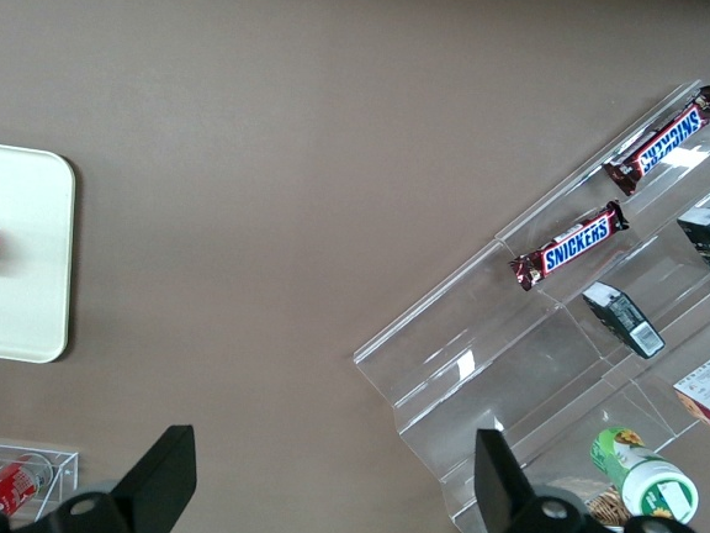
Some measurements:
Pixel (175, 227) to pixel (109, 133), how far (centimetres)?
13.3 centimetres
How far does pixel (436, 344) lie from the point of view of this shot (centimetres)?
60.4 centimetres
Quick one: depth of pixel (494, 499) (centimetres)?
11.6 centimetres
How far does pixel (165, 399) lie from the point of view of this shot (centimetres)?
64.2 centimetres
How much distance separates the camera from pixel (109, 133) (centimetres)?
59.9 centimetres
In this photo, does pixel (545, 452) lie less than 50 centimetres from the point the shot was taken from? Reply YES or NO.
NO
